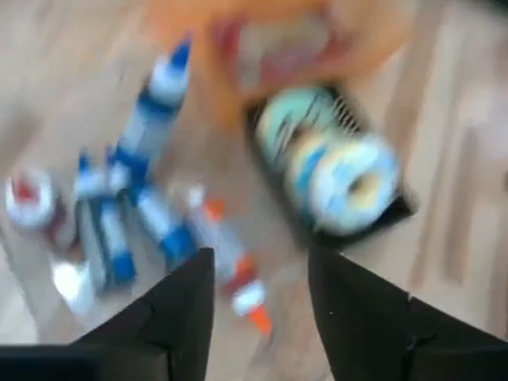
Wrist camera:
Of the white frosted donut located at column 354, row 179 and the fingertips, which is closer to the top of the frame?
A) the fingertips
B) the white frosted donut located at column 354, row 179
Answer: B
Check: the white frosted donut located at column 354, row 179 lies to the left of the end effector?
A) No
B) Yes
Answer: A
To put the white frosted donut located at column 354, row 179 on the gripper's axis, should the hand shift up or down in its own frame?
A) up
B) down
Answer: B
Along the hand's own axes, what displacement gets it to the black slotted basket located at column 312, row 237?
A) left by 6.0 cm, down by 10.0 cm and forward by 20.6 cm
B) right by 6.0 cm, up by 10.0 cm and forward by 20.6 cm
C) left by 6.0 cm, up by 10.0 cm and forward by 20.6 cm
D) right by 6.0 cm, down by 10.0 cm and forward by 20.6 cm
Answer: D
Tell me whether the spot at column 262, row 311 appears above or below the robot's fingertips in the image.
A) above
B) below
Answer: B
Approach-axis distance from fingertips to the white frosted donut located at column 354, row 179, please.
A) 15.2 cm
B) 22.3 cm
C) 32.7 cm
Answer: B
